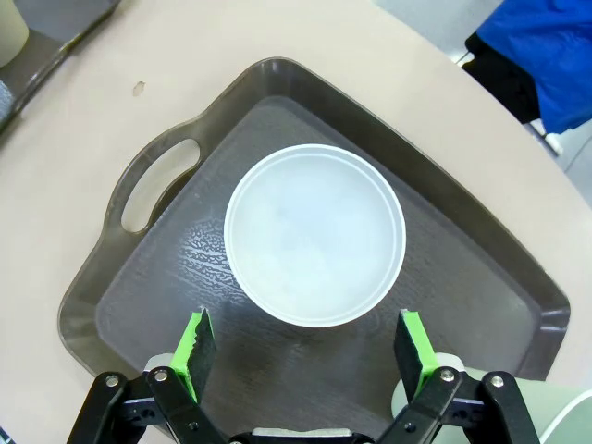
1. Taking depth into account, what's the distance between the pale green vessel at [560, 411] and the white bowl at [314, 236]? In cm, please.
19
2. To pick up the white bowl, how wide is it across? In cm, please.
11
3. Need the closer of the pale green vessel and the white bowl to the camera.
pale green vessel
